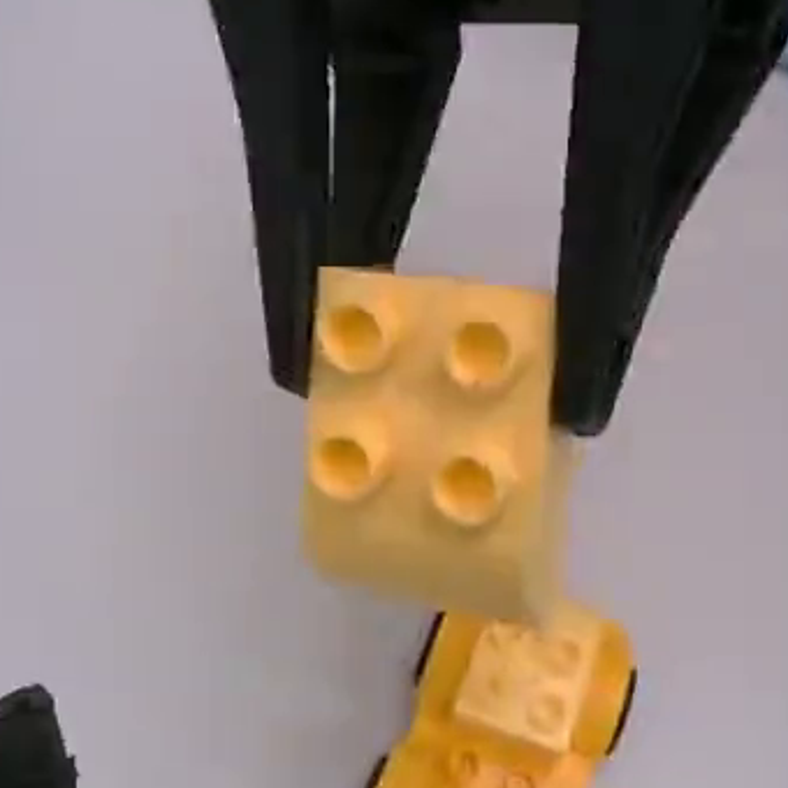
Prompt: Report the horizontal and vertical correction that brings the gripper in line with the pale yellow block @ 434,487.
Response: 9mm to the left and 17mm up

Prompt: Question for the scene: gripper goes 50mm ahead in its facing direction — is the pale yellow block @ 434,487 still beyond it? Write 1 for yes and 0 for no.
Response: 0

